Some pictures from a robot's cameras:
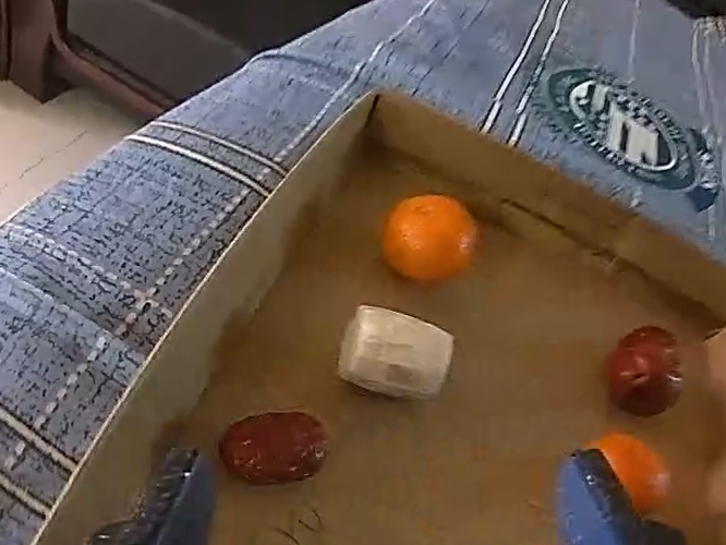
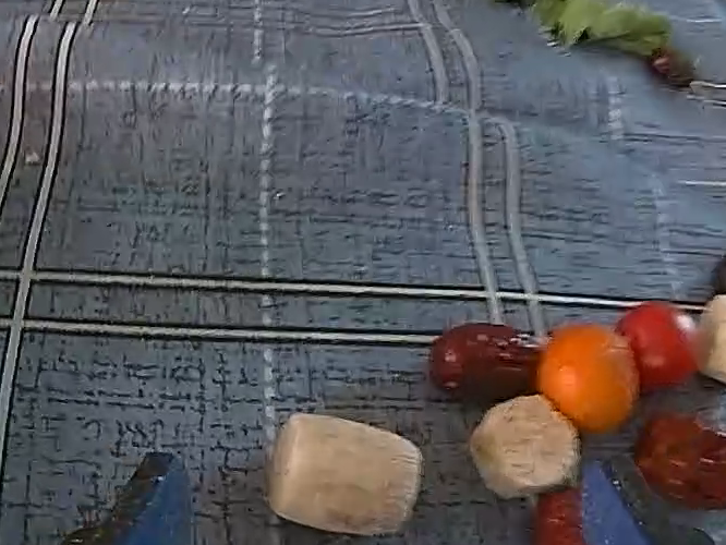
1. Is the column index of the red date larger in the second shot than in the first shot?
yes
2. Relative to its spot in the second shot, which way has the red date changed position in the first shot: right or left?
left
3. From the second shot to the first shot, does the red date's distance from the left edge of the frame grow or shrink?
shrink
